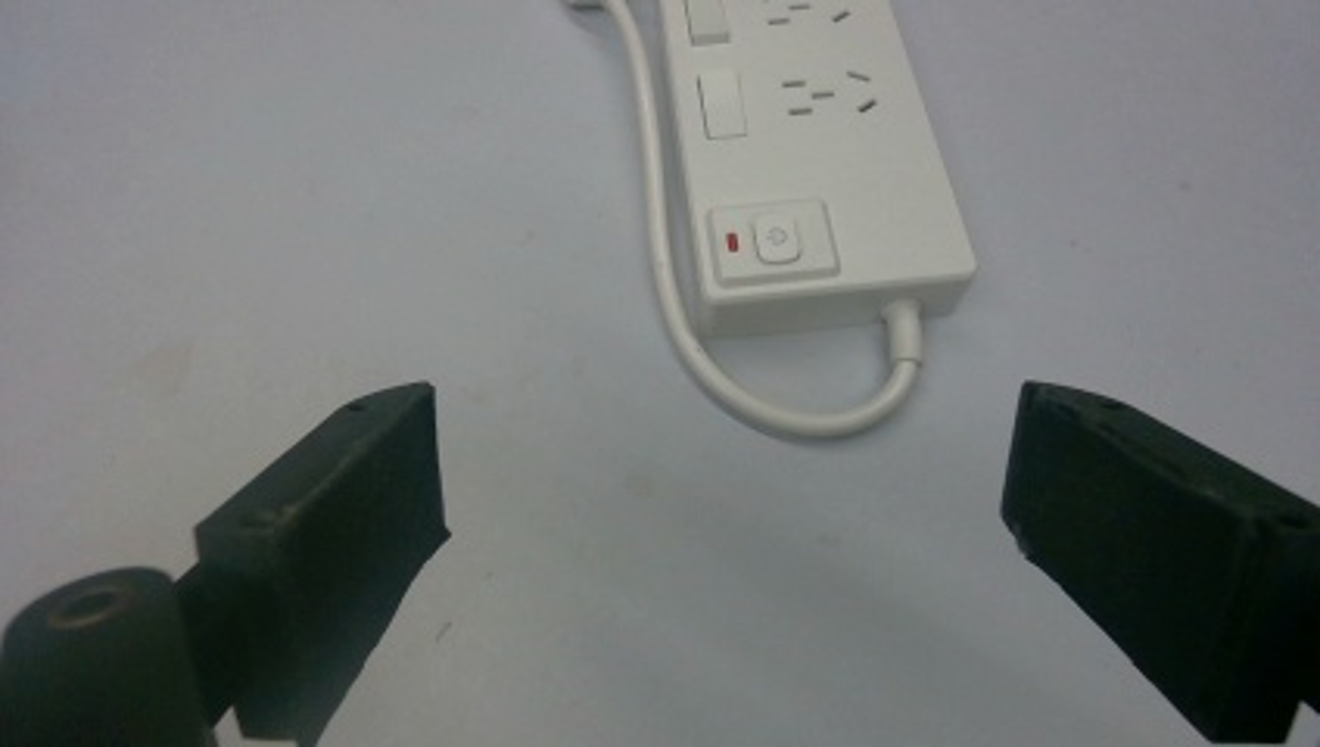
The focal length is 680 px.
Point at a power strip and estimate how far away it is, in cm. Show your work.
Position in the image: (823, 210)
Edge pixels: (684, 171), (935, 142)
Apparent size = √((935 - 684)² + (171 - 142)²) = 253 px
Actual size ≈ 8.4 cm
Distance from the camera = focal length · actual size / apparent size = 680 · 8.4 / 253 = 22.6 cm
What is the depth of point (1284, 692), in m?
0.06
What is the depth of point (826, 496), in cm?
20.4
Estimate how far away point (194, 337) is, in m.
0.23
